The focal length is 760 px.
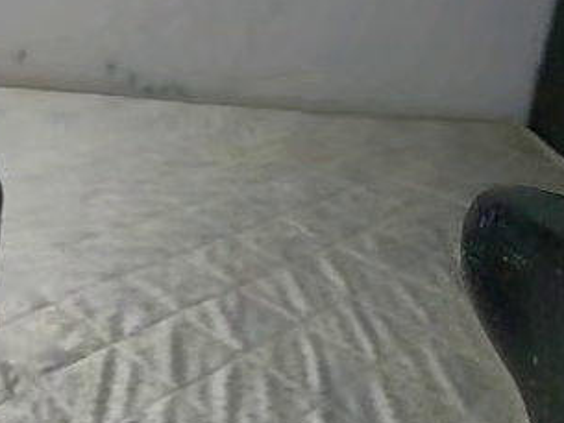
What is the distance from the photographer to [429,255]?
3.494 feet

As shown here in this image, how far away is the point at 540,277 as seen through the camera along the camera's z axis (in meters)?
0.089

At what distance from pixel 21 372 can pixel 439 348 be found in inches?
17.85

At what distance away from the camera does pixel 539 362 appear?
0.296 feet

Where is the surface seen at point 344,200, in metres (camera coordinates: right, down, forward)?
(0.094, -0.019, 1.187)

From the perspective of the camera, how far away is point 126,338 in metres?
0.801

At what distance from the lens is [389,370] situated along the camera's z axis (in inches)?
32.59

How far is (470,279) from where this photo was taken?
10.9 centimetres

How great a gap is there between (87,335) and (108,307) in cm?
5.5

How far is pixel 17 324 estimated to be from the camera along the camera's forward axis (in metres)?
0.790

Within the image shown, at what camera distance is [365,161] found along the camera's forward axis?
1348mm

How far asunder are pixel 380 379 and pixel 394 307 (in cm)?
14.5

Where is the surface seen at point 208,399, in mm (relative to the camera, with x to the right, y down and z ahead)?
(-73, 181, 737)

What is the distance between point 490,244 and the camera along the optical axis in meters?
0.100

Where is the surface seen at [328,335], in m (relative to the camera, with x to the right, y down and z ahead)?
(0.048, 0.137, 0.864)
